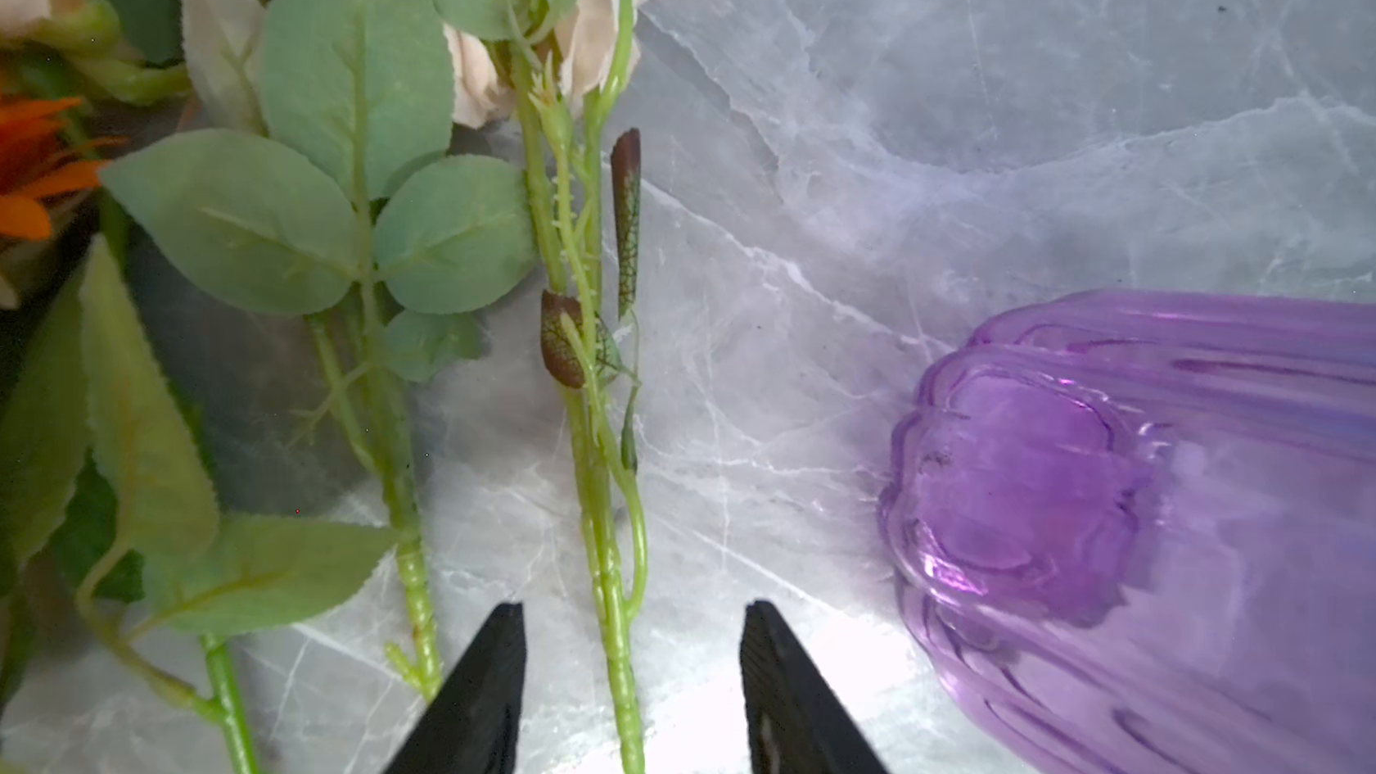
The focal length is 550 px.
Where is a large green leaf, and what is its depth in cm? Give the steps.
Pixel: (248, 217)
Edge pixels: (179, 270), (305, 159)
Apparent size = √((305 - 179)² + (270 - 159)²) = 168 px
True size ≈ 3.1 cm
Distance = focal length · true size / apparent size = 550 · 3.1 / 168 = 10.1 cm
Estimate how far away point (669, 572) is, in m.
0.148
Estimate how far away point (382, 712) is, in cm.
14.0
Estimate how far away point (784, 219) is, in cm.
15.3
